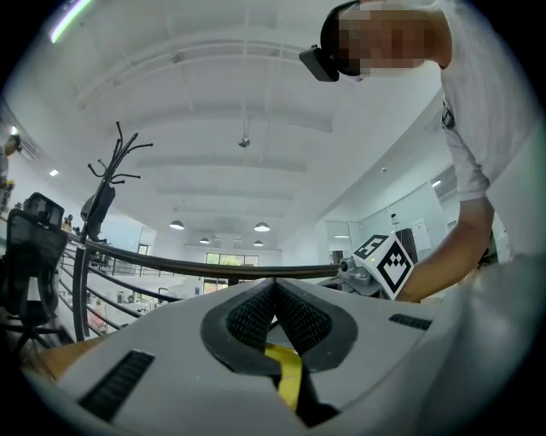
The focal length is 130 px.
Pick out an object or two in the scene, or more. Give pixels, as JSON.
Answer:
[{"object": "yellow box", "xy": [288, 378]}]

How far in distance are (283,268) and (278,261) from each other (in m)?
7.029

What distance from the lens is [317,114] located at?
7.774 ft

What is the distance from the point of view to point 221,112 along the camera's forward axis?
7.449ft

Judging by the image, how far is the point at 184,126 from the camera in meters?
2.407

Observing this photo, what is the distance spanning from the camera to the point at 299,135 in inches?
116.53

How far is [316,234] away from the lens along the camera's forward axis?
4.184 meters

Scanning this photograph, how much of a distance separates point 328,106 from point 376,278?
3.419m

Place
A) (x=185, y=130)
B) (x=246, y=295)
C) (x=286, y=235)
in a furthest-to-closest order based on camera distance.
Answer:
(x=286, y=235) > (x=185, y=130) > (x=246, y=295)

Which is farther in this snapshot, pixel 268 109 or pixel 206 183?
pixel 206 183

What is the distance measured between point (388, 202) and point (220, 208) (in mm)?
6660

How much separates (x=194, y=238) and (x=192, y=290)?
2.733 m

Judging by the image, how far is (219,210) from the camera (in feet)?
18.477

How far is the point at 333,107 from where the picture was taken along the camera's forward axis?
217.2 cm

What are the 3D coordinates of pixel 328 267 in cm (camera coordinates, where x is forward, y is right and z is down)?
(76.2, 35.1, 31.5)

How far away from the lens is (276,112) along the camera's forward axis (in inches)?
93.77

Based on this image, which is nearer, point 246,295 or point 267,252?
point 246,295

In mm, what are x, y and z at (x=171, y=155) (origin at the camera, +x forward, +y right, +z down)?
(3158, -3172, -1983)
